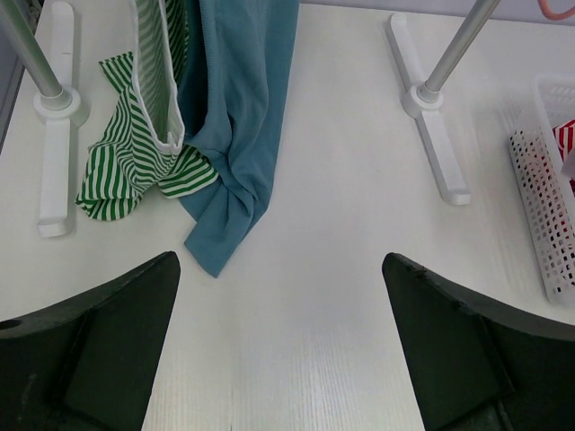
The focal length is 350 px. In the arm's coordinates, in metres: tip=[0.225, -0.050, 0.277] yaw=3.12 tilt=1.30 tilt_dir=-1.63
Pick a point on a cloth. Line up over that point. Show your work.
Cloth: at (240, 49)
Spot straight below the gripper: (252, 335)
Error right in the image ≈ -0.030 m
Error up in the image ≈ 0.192 m
Image right, in the arm's axes = (cos(yaw), sin(yaw)) = (cos(3.12), sin(3.12)) = (-1.000, 0.022)
Image up, in the arm's axes = (-sin(yaw), cos(yaw)) = (-0.022, -1.000)
Move = error right · image right + error up · image up = -0.030 · (-1.000, 0.022) + 0.192 · (-0.022, -1.000) = (0.026, -0.193) m
Goal = tip + move = (0.225, -0.050) + (0.026, -0.193) = (0.251, -0.243) m
Length of the move = √(0.026² + (-0.193)²) = 0.195 m
Lined up before moving (within 0.02 m)? 0.195 ≥ 0.02, so no
